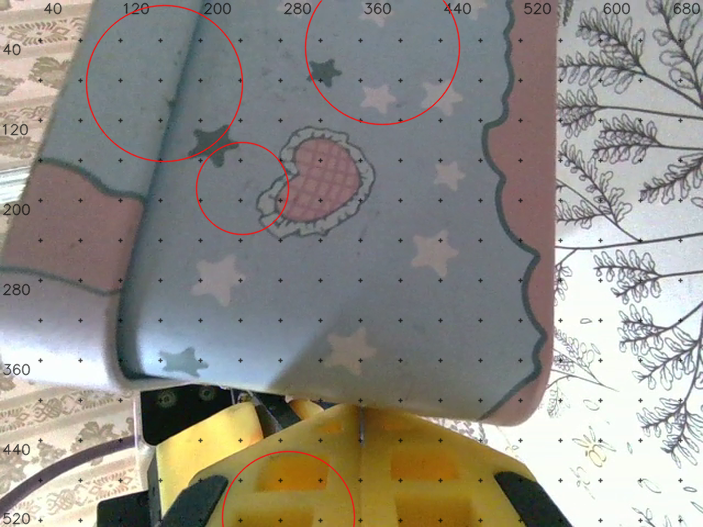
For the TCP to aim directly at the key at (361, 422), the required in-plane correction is 0 millimeters right and 11 millimeters up.
